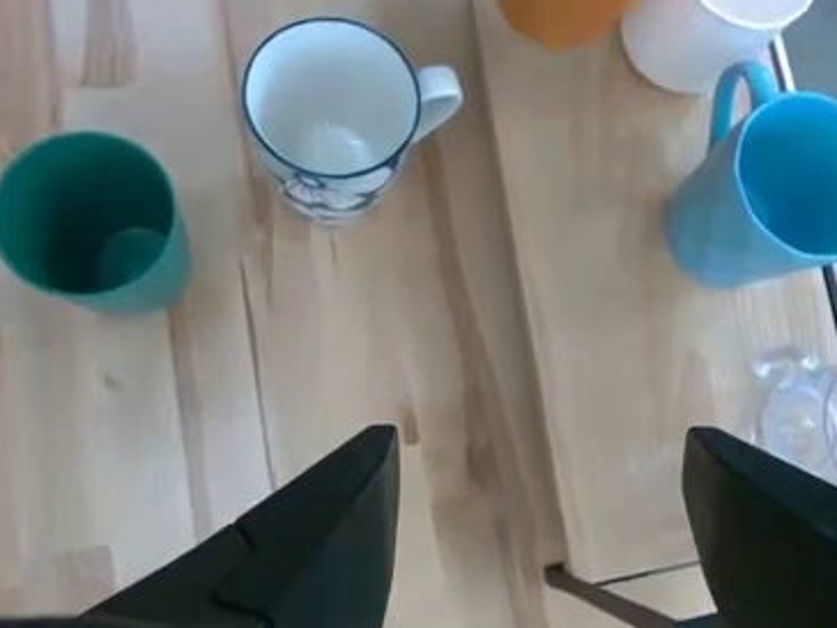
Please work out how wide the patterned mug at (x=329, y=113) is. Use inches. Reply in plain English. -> The width across the patterned mug at (x=329, y=113) works out to 3.5 in.
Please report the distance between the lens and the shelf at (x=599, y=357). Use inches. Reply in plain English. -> Seen from the camera, the shelf at (x=599, y=357) lies at a depth of 17.0 in.
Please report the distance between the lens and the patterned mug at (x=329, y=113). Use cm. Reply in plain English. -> Looking through the camera, the patterned mug at (x=329, y=113) is about 39.8 cm away.
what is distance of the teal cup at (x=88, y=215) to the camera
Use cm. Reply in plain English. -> Seen from the camera, the teal cup at (x=88, y=215) lies at a depth of 39.8 cm.
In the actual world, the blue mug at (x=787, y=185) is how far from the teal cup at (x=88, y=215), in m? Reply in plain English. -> Going straight from the blue mug at (x=787, y=185) to the teal cup at (x=88, y=215) covers 0.383 m.
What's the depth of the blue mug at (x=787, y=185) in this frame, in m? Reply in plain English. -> The blue mug at (x=787, y=185) appears at a camera distance of 0.419 m.
